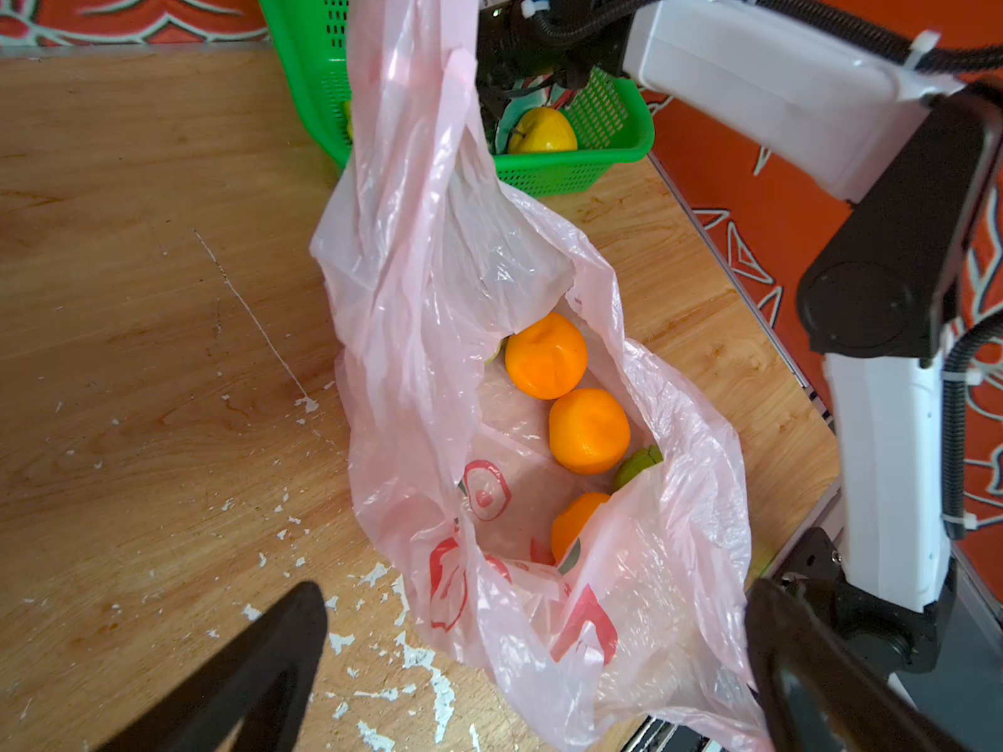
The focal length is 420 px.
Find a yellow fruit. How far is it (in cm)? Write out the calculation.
Position in the image: (544, 131)
Edge pixels: (513, 131), (572, 128)
Size in the image = √((572 - 513)² + (131 - 128)²) = 59 px
Actual size ≈ 6.4 cm
Distance = focal length · actual size / size in the image = 420 · 6.4 / 59 = 45.6 cm
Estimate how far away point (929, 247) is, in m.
0.212
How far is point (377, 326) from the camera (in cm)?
13.4
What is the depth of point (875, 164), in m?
0.238
